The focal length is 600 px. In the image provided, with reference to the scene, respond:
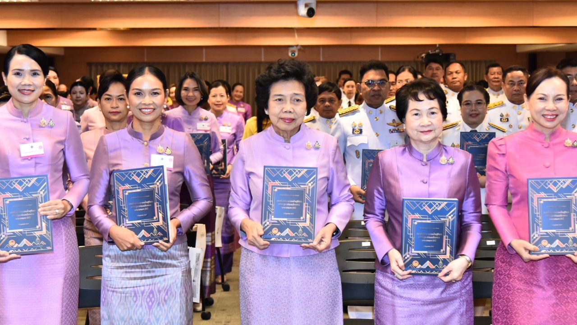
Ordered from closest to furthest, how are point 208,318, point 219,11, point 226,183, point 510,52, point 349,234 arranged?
1. point 349,234
2. point 208,318
3. point 226,183
4. point 219,11
5. point 510,52

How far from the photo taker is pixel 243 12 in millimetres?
9375

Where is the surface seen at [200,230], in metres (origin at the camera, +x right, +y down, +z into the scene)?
(-0.59, 0.46, 4.05)

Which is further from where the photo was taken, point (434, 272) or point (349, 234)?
point (349, 234)

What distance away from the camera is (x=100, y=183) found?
2.80m

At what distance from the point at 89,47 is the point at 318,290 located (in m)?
13.8

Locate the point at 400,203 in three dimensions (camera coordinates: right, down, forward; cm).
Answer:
(49, 18, 263)

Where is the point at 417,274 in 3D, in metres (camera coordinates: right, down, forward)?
(0.55, 0.47, 2.55)

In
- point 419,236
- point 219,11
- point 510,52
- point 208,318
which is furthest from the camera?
point 510,52

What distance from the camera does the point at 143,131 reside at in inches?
114

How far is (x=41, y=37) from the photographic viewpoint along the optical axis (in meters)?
11.4

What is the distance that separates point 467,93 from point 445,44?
9.57 meters

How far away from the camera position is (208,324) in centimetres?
477

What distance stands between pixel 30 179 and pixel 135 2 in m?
7.14

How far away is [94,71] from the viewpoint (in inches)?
596

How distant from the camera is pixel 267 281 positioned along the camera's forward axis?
2.64 meters

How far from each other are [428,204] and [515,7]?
7892 mm

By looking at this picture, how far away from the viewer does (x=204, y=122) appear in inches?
231

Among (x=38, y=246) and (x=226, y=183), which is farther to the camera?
(x=226, y=183)

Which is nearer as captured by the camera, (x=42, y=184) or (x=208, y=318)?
(x=42, y=184)

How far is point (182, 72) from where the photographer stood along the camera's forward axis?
1505 centimetres

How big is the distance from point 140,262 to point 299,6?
6418mm

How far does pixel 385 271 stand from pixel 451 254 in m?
0.30
